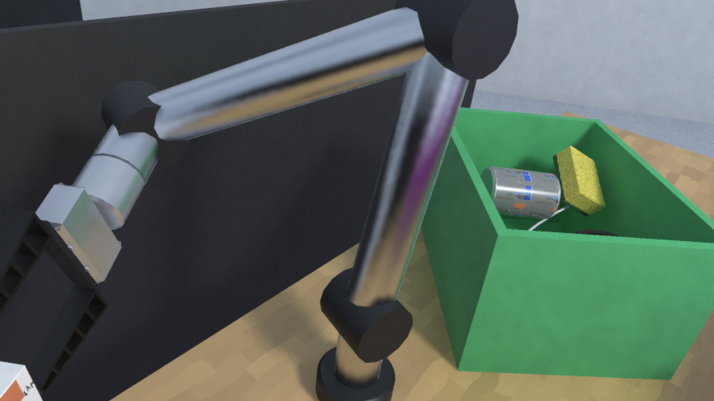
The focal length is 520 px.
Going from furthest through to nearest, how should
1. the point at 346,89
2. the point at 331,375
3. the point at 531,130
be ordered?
the point at 531,130
the point at 331,375
the point at 346,89

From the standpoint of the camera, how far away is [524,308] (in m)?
0.641

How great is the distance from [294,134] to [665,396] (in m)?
0.839

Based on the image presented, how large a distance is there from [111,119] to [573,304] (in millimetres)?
565

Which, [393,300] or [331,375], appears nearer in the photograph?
[393,300]

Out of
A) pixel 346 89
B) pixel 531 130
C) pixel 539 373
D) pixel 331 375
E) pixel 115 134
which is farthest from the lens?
pixel 531 130

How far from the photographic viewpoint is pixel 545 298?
634 millimetres

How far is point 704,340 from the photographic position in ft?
2.617

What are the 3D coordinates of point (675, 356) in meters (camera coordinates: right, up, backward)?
(0.423, -0.207, -0.696)

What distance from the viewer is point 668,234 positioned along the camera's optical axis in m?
0.726

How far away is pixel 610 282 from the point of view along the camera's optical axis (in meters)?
0.625

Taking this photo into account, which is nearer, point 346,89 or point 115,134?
point 346,89

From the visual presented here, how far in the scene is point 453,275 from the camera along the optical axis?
74.3cm

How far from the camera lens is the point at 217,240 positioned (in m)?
1.121

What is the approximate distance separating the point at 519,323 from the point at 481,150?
39.2 centimetres

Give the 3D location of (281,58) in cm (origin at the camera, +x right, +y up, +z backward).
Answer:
(-6.8, 12.9, -47.6)

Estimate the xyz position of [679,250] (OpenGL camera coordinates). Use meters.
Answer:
(0.371, -0.057, -0.603)

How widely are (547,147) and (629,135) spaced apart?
2.374 ft

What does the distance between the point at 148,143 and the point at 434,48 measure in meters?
0.297

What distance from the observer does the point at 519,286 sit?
622 millimetres

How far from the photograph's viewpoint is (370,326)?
53.2 centimetres

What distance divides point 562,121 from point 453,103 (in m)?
0.559

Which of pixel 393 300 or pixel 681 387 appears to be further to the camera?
pixel 681 387
